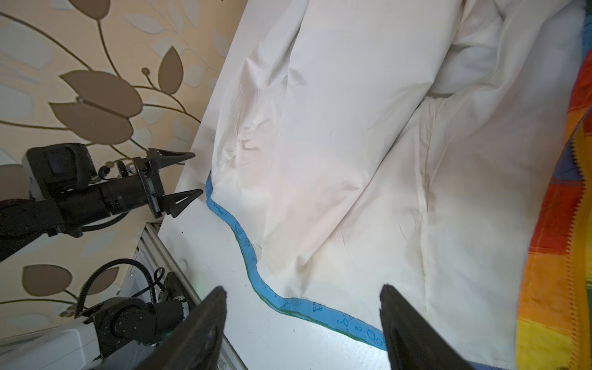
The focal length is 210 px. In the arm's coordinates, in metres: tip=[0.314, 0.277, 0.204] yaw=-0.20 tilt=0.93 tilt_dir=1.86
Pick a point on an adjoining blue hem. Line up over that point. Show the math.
Adjoining blue hem: pixel (311, 311)
Spot straight below the gripper: (380, 270)
Gap right in the image ≈ -0.099 m
Gap up in the image ≈ -0.052 m
Image right, in the arm's axes = (cos(yaw), sin(yaw)) = (cos(-0.20), sin(-0.20)) = (0.980, -0.199)
Image up, in the arm's axes = (-sin(yaw), cos(yaw)) = (0.199, 0.980)
Move = gap right × image right + gap up × image up = -0.099 × (0.980, -0.199) + (-0.052) × (0.199, 0.980) = (-0.107, -0.031) m
Target = tip + move = (0.314, 0.277) + (-0.107, -0.031) = (0.207, 0.246) m
Distance to move = √((-0.107)² + (-0.031)²) = 0.111 m
Lined up before moving (within 0.02 m)? 0.111 ≥ 0.02, so no
